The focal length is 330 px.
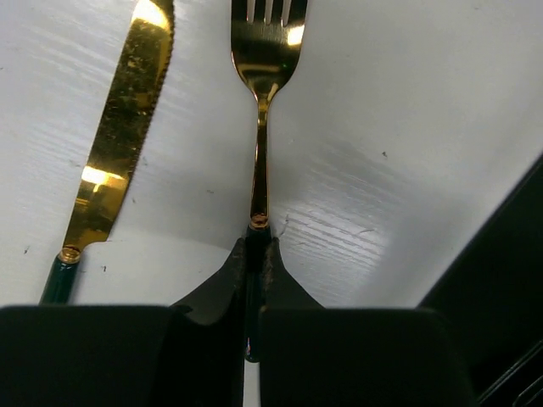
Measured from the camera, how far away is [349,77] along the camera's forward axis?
4.71 inches

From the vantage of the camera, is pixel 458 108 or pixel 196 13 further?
pixel 458 108

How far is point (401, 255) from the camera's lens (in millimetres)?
161

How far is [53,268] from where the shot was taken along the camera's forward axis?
14.2 centimetres

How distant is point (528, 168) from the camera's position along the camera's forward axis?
14.4cm

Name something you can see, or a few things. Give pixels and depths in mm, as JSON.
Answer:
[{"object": "gold knife", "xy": [119, 144], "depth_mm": 123}, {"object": "gold-headed fork", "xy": [265, 51], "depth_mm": 112}]

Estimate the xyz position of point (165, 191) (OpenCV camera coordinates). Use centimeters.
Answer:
(-4.2, -0.6, 13.3)

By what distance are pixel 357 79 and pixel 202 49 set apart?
0.182ft

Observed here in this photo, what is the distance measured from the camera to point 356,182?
140mm

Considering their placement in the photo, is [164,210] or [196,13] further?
[164,210]

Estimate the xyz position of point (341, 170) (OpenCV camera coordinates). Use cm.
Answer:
(2.9, -1.5, 13.6)

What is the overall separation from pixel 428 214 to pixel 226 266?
0.097 metres

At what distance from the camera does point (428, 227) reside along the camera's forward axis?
154 millimetres

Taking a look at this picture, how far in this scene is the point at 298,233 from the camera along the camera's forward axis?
0.489 feet

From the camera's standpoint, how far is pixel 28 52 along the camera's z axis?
0.348 ft

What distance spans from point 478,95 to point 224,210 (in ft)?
0.360

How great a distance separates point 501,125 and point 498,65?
24 millimetres

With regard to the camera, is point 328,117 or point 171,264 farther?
point 171,264
